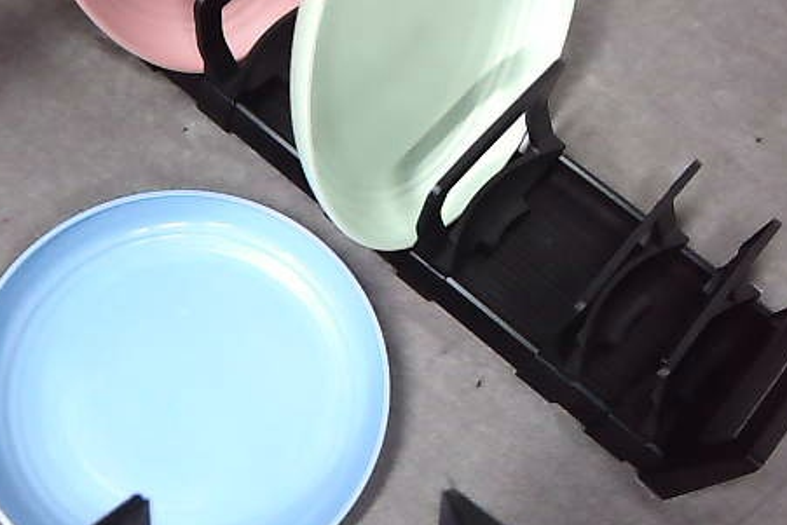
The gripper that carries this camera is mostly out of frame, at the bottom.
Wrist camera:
how far is the hand from the dish rack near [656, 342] at the finger tips
[centimeters] Number only. -> 34
how far is the hand from the blue plate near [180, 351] at the finger tips
[centimeters] Number only. -> 28
